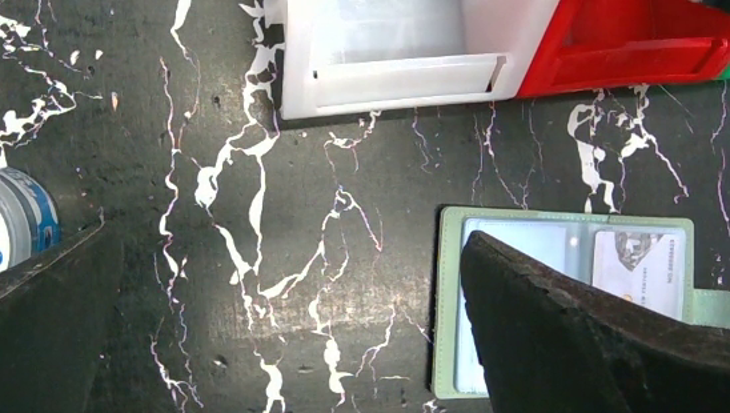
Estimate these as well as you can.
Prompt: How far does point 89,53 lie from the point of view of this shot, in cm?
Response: approx. 26.9 cm

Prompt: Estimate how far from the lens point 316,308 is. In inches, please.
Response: approx. 12.2 in

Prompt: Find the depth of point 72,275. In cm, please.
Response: approx. 11.4 cm

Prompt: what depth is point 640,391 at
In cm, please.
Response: approx. 7.9 cm

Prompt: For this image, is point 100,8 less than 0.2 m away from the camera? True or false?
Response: false

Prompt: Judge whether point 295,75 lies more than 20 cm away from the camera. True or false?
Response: true

